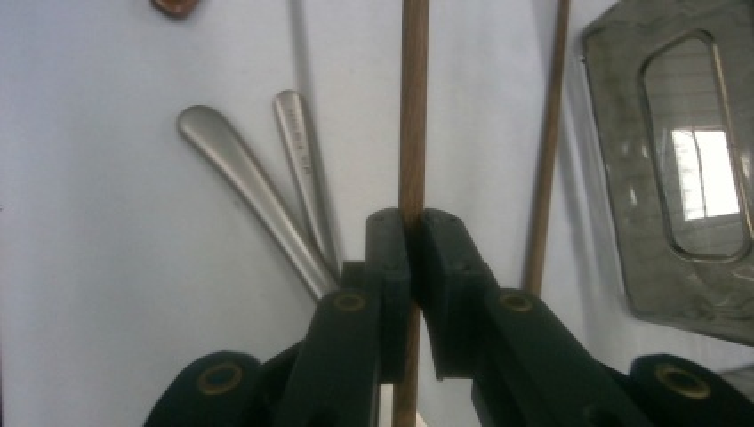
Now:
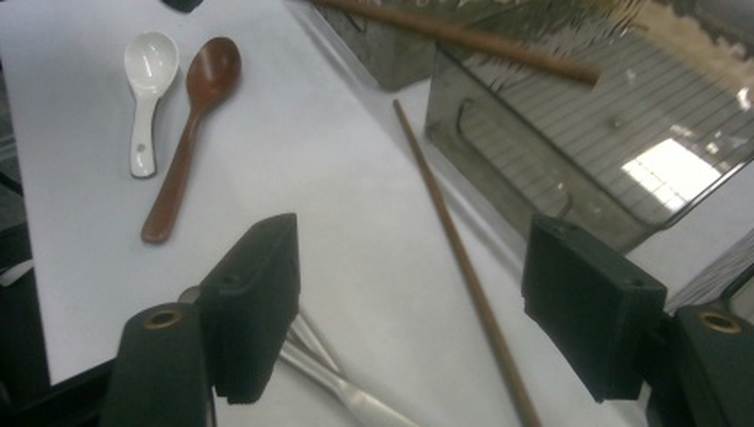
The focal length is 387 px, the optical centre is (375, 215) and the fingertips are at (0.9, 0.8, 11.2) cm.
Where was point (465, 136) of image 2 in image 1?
[646, 82]
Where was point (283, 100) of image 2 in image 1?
out of view
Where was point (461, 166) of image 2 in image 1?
[602, 108]
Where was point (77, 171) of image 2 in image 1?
out of view
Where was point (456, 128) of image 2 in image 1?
[639, 61]
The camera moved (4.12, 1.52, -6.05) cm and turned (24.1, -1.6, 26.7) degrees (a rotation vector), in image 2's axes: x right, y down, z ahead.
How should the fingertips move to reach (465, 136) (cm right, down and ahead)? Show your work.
Same point in image 1: (646, 82)
Lens distortion: small
With the camera's turn undone = (646, 82) rotated by (-24.1, 1.6, -26.7) degrees = (586, 145)
Parallax in x = 586 − 465 = 121 px
Pixels from centre = 586 − 375 = 211 px
Depth = (focal length × move right − pixels from centre × move ahead) ÷ parallax = (387 × 4.12 − 211 × (-6.05)) ÷ 121 = (1594.44 − (-1276.55)) ÷ 121 = 2870.99 ÷ 121 = 23.7 cm
Right of the camera = (x − centre x) × depth ÷ focal length = (465 − 375) × 23.7 ÷ 387 = 5.5 cm
Down from the camera = (y − centre y) × depth ÷ focal length = (136 − 215) × 23.7 ÷ 387 = -4.8 cm
From the fingertips = (right, down, depth) − fingertips = (5.5, -4.8, 23.7) − (0.9, 0.8, 11.2) = (4.6, -5.6, 12.5) cm
Would the fingertips close on that exact spot? no
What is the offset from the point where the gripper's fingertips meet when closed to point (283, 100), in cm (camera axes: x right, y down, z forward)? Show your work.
Same point in image 1: out of view, so can't triangulate
Estimated depth ≈ 30.2 cm
Right of the camera = (x − centre x) × depth ÷ focal length = (283 − 375) × 30.2 ÷ 387 = -7.2 cm
Down from the camera = (y − centre y) × depth ÷ focal length = (100 − 215) × 30.2 ÷ 387 = -9.0 cm
From the fingertips = (right, down, depth) − fingertips = (-7.2, -9.0, 30.2) − (0.9, 0.8, 11.2) = (-8.1, -9.8, 19.0) cm
Would the fingertips close on that exact spot? no
